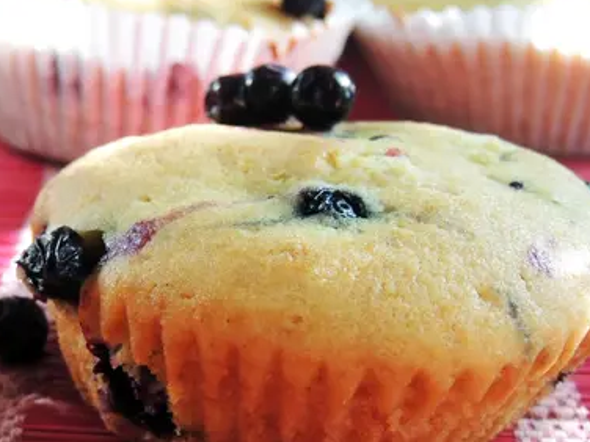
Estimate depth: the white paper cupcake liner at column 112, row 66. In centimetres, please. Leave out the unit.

26.6

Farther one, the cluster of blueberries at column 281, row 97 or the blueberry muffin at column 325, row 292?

cluster of blueberries

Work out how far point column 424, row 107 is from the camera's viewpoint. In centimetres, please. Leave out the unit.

30.2

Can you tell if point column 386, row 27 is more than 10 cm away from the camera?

Yes

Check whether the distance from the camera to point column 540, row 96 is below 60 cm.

Yes

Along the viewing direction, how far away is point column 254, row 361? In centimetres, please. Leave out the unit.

17.3

